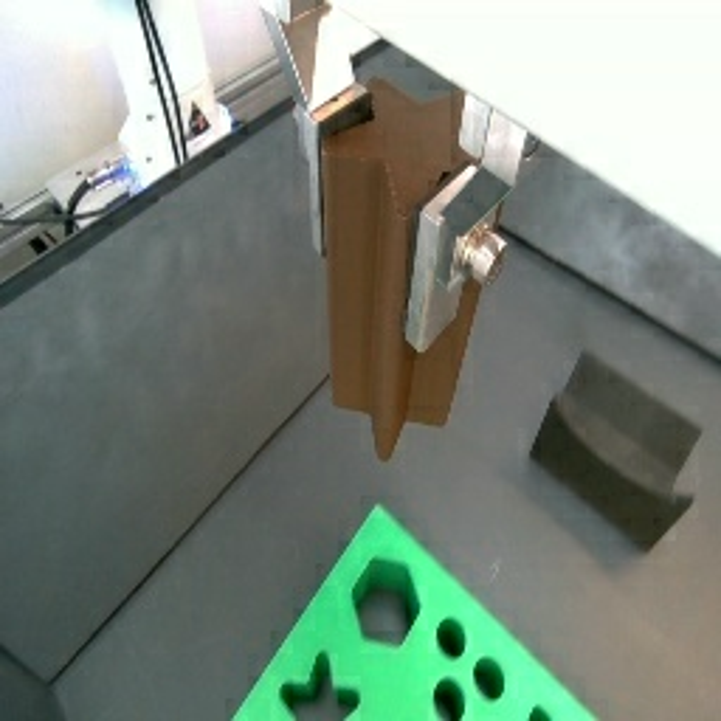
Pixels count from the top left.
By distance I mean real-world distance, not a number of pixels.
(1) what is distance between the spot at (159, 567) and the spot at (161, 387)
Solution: 12.6 cm
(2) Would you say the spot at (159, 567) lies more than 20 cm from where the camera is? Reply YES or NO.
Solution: YES
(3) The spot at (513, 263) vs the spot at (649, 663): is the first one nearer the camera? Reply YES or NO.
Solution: NO
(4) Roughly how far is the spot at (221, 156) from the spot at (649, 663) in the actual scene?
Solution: 51.8 cm
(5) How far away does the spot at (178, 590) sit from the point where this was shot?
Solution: 39.7 cm
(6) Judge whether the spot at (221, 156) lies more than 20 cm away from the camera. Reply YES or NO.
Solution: YES
